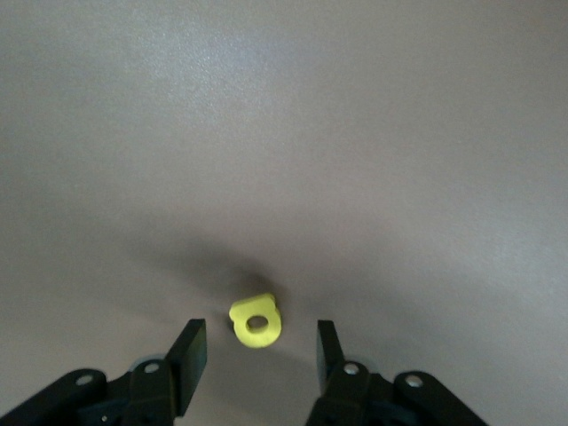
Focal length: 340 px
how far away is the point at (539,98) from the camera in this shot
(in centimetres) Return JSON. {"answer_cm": 17.3}
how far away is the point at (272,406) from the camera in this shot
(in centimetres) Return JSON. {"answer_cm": 18.9}
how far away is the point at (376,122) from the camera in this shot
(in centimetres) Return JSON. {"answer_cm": 17.3}
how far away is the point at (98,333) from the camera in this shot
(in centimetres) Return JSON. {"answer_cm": 18.2}
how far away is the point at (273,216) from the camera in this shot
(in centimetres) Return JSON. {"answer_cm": 17.7}
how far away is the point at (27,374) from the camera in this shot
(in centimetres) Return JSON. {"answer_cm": 18.4}
